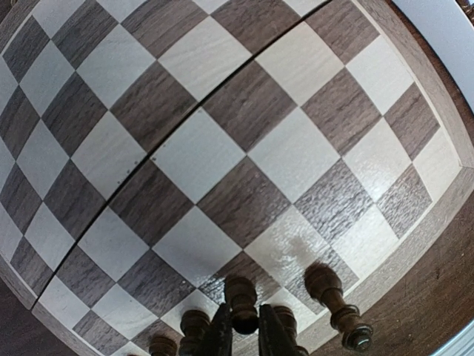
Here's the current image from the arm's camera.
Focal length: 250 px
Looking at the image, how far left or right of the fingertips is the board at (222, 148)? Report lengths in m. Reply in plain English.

Compared with the fingertips, the board at (222, 148) sits off to the side by 0.010 m left.

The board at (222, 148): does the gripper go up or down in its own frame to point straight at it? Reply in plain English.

In the end effector's frame, the vertical direction toward the board at (222, 148) is up.

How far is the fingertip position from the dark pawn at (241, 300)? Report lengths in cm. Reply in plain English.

Right now, the dark pawn at (241, 300) is 0.8 cm from the gripper tips.

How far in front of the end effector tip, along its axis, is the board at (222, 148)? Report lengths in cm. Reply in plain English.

The gripper's remaining advance to be level with the board at (222, 148) is 3.7 cm.

